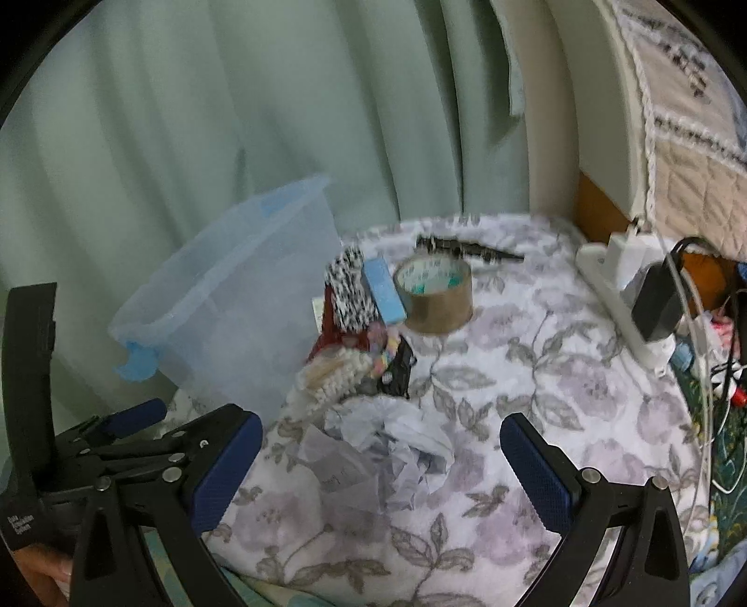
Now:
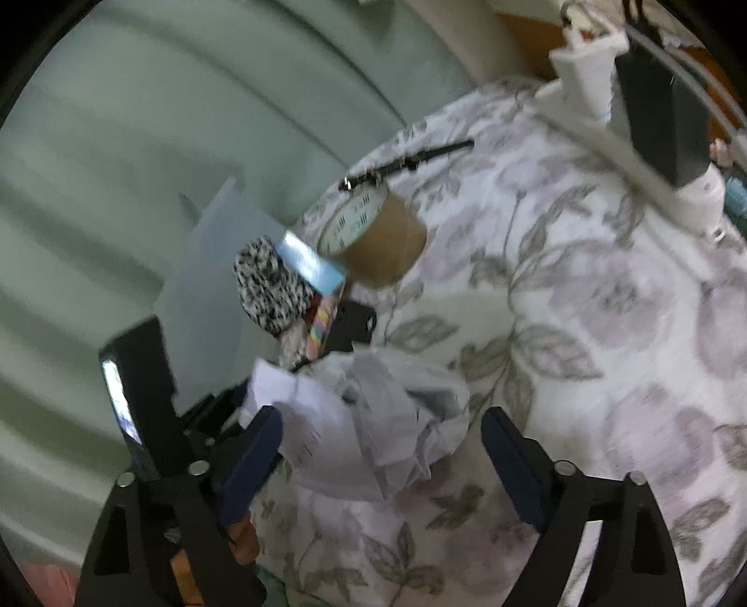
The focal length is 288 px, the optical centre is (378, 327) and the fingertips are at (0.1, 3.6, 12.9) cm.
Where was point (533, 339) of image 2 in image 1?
[546, 402]
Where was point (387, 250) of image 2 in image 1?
[452, 311]
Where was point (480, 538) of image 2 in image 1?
[505, 522]
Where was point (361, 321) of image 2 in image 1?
[408, 355]
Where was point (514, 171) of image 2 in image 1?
[547, 293]
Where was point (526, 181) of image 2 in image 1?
[554, 304]
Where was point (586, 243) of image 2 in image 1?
[584, 356]
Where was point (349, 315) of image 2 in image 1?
[405, 348]
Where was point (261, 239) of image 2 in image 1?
[359, 249]
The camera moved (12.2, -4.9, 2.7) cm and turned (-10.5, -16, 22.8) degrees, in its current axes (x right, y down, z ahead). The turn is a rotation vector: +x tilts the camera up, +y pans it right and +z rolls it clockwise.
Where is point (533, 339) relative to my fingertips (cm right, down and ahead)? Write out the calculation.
Same point in image 1: (546, 402)
Lens distortion: too large to triangulate
Depth by eye ≈ 14.0 cm
Right of the camera ≈ 8.4 cm
Down from the camera ≈ 0.7 cm
Offset = (right, down, depth) - fingertips = (8.4, 0.7, 14.0) - (0.1, 3.6, 12.9) = (8.3, -2.9, 1.1) cm
Between the fingers? no
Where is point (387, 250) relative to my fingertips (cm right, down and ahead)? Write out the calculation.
Same point in image 1: (452, 311)
Lens distortion: small
Corrected for the turn = (452, 311) rotated by (10.5, 16, -22.8) degrees = (524, 203)
Shift in x = 524 - 387 = 137 px
Pixels from centre = 524 - 378 = 146 px
Depth = (focal length * move right - pixels from centre * move ahead) / shift = (288 * 12.2 - 146 * 2.7) / 137 = (3513.6 - 394.2) / 137 = 3119.4 / 137 = 22.8 cm
Right of the camera = (x - centre x) * depth / focal length = (387 - 378) * 22.8 / 288 = 0.7 cm
Down from the camera = (y - centre y) * depth / focal length = (250 - 327) * 22.8 / 288 = -6.1 cm
Offset = (right, down, depth) - fingertips = (0.7, -6.1, 22.8) - (0.1, 3.6, 12.9) = (0.6, -9.7, 9.9) cm
Between the fingers? no
